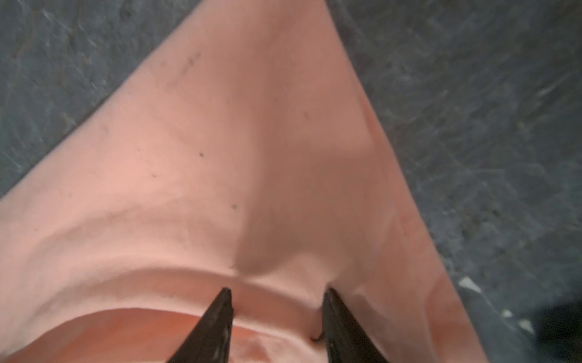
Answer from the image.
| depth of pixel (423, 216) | 8 centimeters |
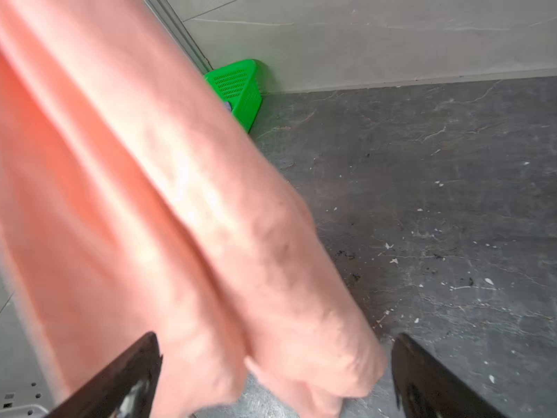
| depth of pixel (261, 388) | 37 centimeters |
